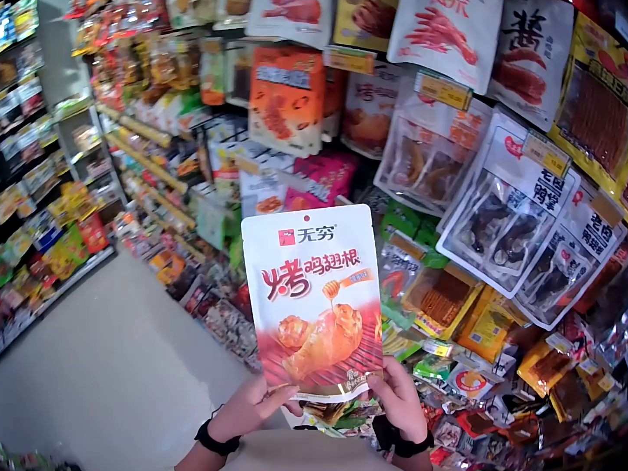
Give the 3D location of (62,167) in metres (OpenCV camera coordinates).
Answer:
(-1.572, -0.428, 1.081)

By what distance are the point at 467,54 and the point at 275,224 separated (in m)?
0.390

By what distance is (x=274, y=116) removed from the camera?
56.9 centimetres

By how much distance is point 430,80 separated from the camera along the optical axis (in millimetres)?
318

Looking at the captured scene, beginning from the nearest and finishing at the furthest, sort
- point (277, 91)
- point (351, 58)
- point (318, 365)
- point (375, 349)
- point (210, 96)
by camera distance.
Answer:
1. point (318, 365)
2. point (375, 349)
3. point (351, 58)
4. point (277, 91)
5. point (210, 96)

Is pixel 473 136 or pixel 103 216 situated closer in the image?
pixel 473 136

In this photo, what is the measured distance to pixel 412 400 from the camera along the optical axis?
0.921 feet

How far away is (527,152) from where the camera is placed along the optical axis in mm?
287

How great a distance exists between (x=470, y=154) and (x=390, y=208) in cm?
27.0

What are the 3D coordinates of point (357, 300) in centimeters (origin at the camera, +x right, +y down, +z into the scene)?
(5.5, 8.1, 32.6)

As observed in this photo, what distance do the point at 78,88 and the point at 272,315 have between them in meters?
1.831

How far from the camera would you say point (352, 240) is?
34.7 centimetres

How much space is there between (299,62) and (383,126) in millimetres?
252

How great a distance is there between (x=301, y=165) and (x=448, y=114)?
16.01 inches

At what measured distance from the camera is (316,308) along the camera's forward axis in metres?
0.308

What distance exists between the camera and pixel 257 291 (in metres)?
0.323

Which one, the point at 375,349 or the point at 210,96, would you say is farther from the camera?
the point at 210,96

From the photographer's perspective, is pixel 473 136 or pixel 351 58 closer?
pixel 351 58

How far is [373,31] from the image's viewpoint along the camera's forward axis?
0.421 m

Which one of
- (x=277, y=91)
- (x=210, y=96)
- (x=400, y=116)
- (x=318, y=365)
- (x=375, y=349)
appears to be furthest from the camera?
(x=210, y=96)

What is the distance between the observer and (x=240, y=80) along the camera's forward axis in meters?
0.633

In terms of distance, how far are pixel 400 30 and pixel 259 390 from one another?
21.82 inches

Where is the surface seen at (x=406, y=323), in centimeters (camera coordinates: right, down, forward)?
(24.2, 22.3, 63.2)
